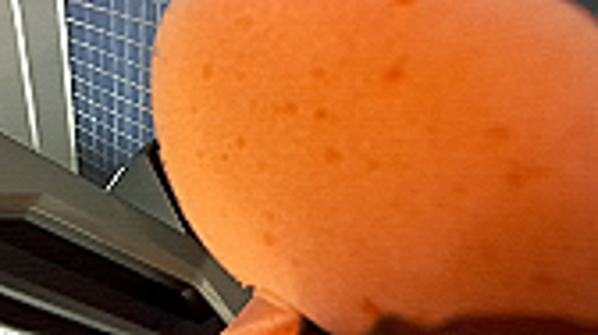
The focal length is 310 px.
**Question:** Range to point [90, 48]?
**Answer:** 81.2 cm

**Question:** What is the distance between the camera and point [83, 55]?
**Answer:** 83.3 cm

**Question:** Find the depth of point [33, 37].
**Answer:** 80.2 cm

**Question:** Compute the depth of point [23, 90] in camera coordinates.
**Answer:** 83.2 cm

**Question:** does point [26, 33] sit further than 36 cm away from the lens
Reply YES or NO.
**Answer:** YES

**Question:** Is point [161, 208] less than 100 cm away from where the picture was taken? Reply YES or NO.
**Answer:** YES

